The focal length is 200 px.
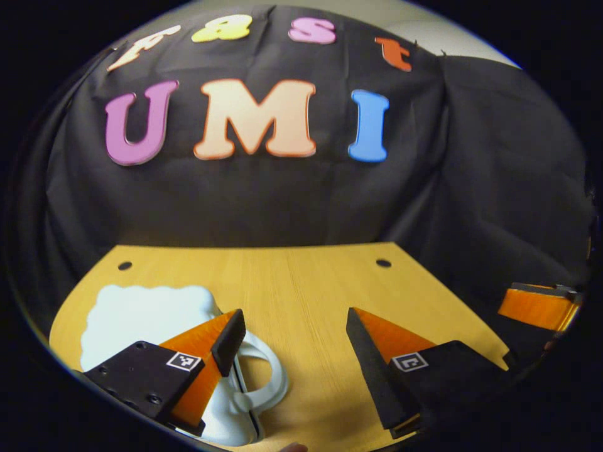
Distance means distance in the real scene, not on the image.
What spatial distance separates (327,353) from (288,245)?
18.46 inches

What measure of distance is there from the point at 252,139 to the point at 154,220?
44.6 cm

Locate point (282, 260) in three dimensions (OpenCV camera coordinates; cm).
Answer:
(-5.8, 11.8, 60.2)

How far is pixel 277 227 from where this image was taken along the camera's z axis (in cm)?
67.5

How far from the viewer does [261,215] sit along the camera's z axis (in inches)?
25.30

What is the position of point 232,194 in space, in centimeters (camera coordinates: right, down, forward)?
(-21.3, -11.2, 58.6)

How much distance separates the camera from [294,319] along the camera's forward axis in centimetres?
38.1

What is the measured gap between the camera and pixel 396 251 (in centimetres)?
68.1

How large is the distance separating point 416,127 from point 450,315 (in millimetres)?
748

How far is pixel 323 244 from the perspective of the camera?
29.53 inches

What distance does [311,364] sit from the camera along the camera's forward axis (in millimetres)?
274

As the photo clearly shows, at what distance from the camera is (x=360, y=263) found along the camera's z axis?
602mm

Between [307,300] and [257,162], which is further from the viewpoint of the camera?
[257,162]

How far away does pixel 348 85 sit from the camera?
486mm

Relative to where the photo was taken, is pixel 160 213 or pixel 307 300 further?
pixel 160 213

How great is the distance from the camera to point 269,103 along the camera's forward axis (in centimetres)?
47.6

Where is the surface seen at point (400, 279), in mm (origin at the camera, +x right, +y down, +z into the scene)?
(291, 177, 521)

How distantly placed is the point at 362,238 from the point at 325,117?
20.34 inches

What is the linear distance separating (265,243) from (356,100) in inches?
25.05

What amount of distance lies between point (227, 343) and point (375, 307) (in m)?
0.412

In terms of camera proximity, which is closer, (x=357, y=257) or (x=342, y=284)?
(x=342, y=284)
